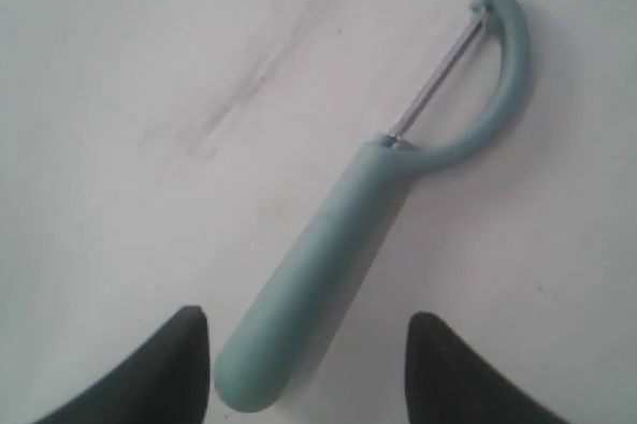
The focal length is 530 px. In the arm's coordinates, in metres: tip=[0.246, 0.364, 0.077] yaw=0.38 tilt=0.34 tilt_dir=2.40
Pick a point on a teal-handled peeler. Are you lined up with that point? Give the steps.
Teal-handled peeler: at (330, 265)
Going straight down, the gripper lands at: (333, 307)
Offset right in the picture ≈ -0.002 m
Offset up in the picture ≈ 0.015 m
Picture right, in the arm's axes = (cos(yaw), sin(yaw)) = (cos(0.38), sin(0.38)) = (0.929, 0.371)
Picture up, in the arm's axes = (-sin(yaw), cos(yaw)) = (-0.371, 0.929)
Move = offset right * picture right + offset up * picture up = -0.002 * (0.929, 0.371) + 0.015 * (-0.371, 0.929) = (-0.007, 0.013) m
Target = tip + move = (0.246, 0.364) + (-0.007, 0.013) = (0.239, 0.377) m
Distance to move = sqrt((-0.007)^2 + 0.013^2) = 0.015 m
Lined up (within 0.02 m)? 0.015 < 0.02, so yes
